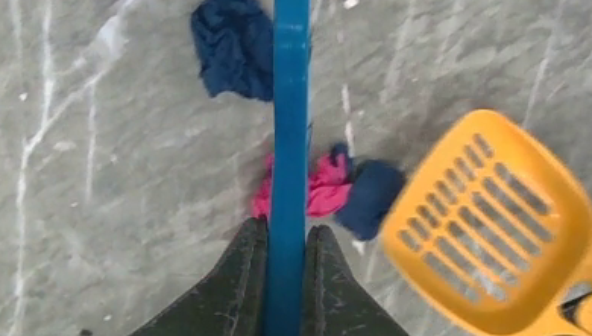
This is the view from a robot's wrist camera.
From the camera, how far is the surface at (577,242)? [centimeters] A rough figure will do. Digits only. 36
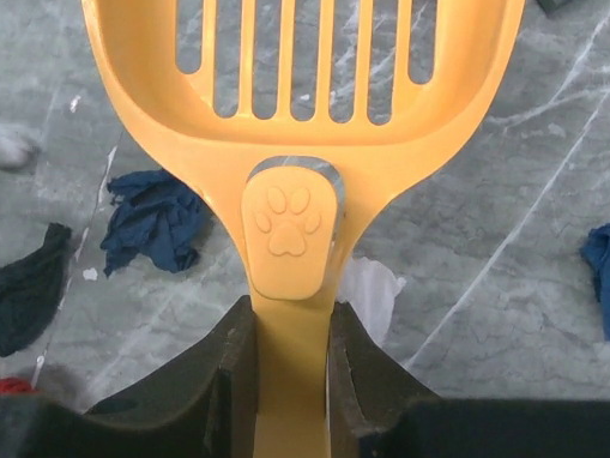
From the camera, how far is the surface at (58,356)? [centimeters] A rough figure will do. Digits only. 24
